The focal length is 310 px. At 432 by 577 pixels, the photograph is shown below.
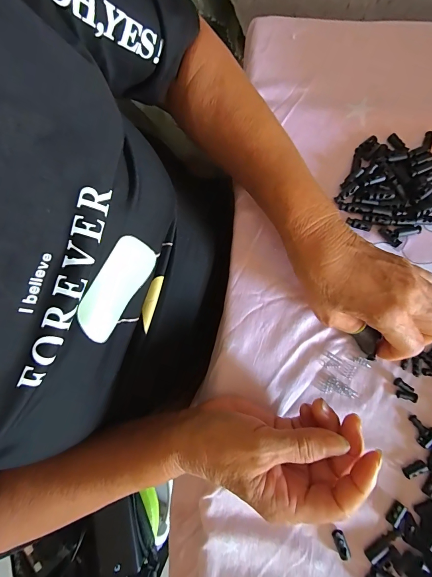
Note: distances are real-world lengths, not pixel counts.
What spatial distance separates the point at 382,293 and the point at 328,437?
0.358ft

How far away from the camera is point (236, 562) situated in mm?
255

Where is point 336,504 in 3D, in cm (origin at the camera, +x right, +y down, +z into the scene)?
(8.0, 14.2, 20.7)

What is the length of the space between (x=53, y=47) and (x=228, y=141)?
0.470 ft

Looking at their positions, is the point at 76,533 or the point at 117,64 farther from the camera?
the point at 76,533

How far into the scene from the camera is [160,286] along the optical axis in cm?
27.0

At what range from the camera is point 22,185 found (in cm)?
17.0

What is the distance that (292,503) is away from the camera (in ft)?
0.684

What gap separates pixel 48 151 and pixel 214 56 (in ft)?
0.574

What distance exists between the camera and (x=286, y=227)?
24.8 cm

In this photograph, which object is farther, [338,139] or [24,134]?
[338,139]

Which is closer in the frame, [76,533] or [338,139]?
[338,139]

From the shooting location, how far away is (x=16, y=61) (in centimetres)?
15.6

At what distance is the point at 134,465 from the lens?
0.809ft

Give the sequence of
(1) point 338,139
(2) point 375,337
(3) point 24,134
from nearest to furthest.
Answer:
1. (3) point 24,134
2. (2) point 375,337
3. (1) point 338,139

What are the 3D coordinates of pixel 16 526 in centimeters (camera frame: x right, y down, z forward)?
(-17.0, 20.2, 26.7)

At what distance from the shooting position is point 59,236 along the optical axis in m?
0.190

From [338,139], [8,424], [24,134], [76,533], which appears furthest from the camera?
[76,533]

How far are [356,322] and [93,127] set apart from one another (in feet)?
0.791

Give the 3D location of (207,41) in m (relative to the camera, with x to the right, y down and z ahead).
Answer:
(-0.007, -0.211, 0.269)

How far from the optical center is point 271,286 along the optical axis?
0.308m

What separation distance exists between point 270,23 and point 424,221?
295mm

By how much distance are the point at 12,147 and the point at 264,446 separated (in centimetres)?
23.0
